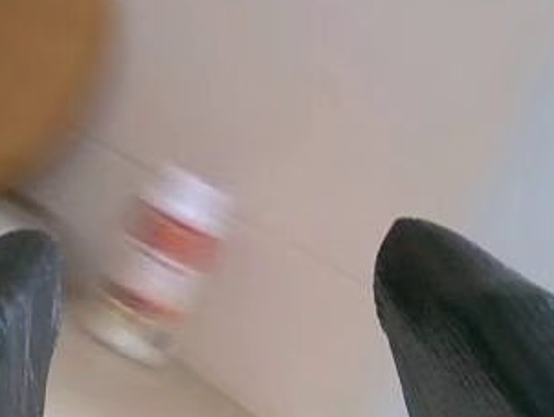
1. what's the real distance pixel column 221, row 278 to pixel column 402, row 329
45.9 centimetres
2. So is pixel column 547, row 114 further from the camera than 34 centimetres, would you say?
yes
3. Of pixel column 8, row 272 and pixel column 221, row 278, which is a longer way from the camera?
pixel column 221, row 278
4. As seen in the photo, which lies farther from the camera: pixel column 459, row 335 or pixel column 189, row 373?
pixel column 189, row 373
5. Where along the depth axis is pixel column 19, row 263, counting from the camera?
8.1 centimetres
